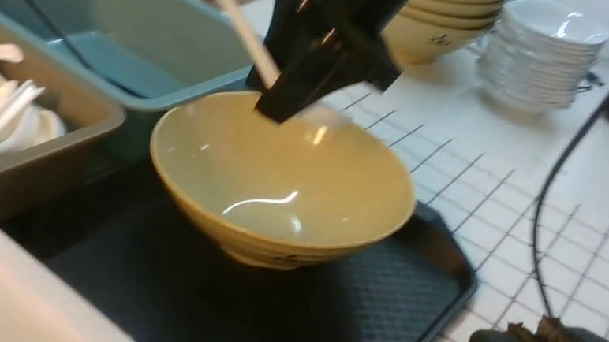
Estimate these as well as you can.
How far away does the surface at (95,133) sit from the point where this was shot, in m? 0.541
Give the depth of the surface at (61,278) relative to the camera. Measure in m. 0.517
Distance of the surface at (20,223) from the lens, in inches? 21.7
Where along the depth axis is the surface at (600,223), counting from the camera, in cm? 79.3
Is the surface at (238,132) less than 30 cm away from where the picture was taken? No
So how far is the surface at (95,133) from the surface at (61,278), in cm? 11.3
